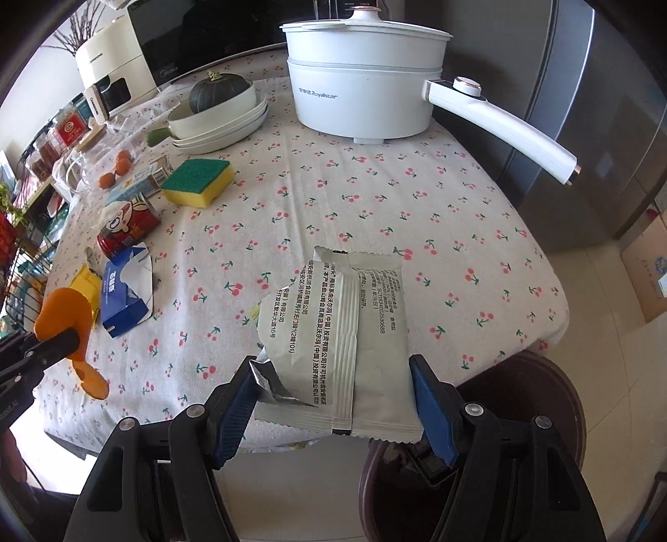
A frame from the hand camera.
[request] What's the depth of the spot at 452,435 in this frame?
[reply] 0.063 meters.
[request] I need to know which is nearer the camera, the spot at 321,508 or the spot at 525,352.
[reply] The spot at 525,352.
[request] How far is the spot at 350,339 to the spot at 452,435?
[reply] 0.055 meters.
